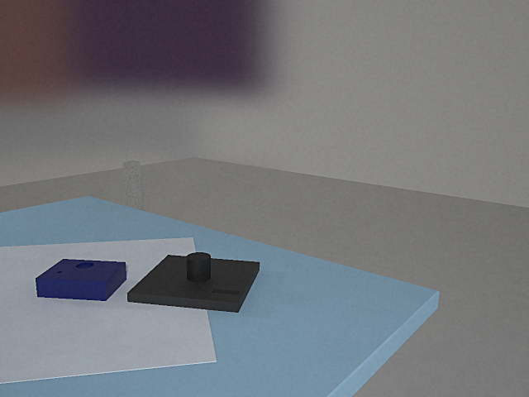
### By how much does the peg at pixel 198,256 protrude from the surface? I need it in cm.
3.2 centimetres

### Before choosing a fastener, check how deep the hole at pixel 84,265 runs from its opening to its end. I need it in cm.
0.4 centimetres

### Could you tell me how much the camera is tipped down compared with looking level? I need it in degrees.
14 degrees

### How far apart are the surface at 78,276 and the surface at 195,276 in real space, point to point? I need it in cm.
15.6 centimetres

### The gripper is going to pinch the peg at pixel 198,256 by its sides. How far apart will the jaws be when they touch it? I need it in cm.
3.4 centimetres

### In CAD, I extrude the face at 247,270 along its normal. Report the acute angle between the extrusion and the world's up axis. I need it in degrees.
0 degrees

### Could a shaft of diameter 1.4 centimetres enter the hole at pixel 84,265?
yes

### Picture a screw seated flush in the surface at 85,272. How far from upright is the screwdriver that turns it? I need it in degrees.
3 degrees

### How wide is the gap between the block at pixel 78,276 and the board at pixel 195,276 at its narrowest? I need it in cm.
2.9 centimetres

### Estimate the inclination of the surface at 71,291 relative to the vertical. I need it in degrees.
0 degrees

